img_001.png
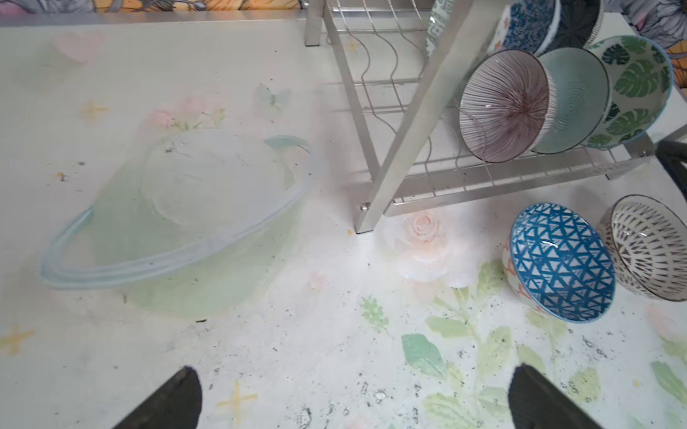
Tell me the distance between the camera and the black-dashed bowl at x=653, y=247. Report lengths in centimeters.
37.4
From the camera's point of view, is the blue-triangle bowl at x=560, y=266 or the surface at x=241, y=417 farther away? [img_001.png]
blue-triangle bowl at x=560, y=266
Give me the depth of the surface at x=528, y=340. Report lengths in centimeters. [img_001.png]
33.9
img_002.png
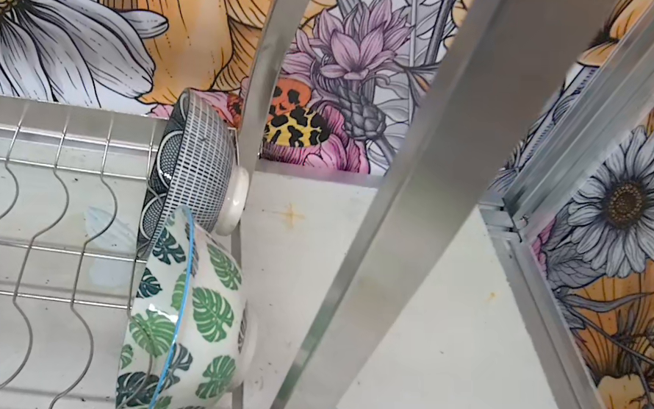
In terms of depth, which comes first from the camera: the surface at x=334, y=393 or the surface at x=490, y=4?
surface at x=490, y=4
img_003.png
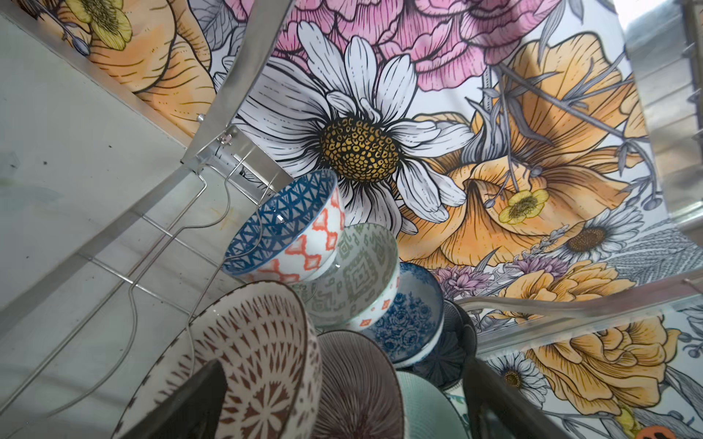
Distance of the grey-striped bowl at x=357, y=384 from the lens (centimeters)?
17.9
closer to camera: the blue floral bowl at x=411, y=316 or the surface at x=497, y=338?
blue floral bowl at x=411, y=316
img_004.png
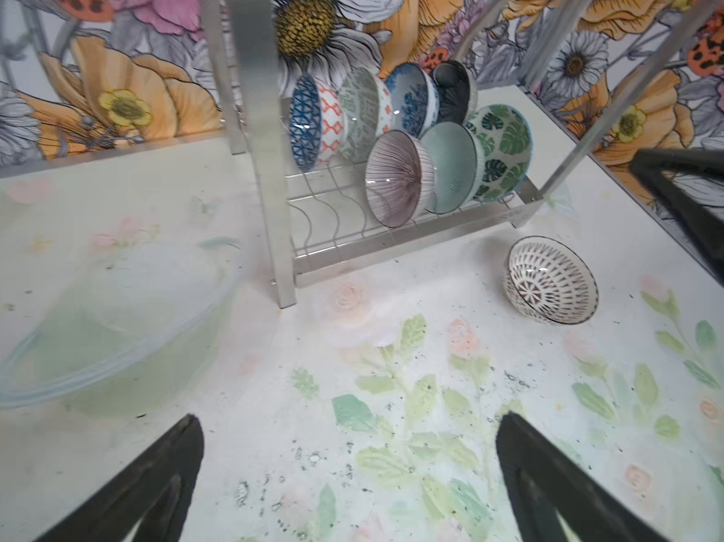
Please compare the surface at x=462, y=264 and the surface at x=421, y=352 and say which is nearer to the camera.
surface at x=421, y=352
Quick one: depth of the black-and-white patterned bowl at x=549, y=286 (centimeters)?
42.6
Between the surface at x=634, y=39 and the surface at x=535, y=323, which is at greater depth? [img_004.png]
surface at x=634, y=39
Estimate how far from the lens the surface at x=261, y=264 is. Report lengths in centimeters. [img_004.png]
39.7
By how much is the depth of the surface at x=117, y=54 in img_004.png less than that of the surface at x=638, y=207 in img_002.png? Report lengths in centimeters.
14.6
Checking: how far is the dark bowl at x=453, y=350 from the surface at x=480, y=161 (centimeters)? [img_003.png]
23.1
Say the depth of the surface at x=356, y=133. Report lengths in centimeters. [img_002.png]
56.0
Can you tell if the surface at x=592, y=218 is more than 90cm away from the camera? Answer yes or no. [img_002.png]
no
